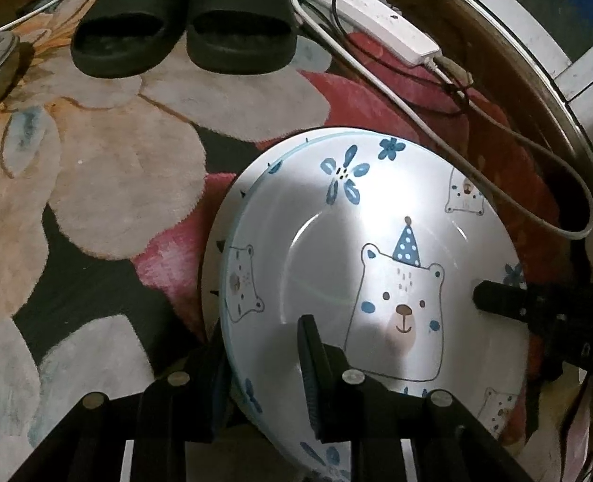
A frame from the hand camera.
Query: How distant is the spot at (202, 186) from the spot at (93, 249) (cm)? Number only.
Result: 7.6
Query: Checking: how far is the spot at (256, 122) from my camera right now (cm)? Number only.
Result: 19.4
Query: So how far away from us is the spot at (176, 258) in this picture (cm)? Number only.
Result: 15.0
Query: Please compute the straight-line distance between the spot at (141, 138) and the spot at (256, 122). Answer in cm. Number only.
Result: 8.1
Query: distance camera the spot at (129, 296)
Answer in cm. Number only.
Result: 13.6
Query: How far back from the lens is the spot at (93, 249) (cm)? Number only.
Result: 13.6
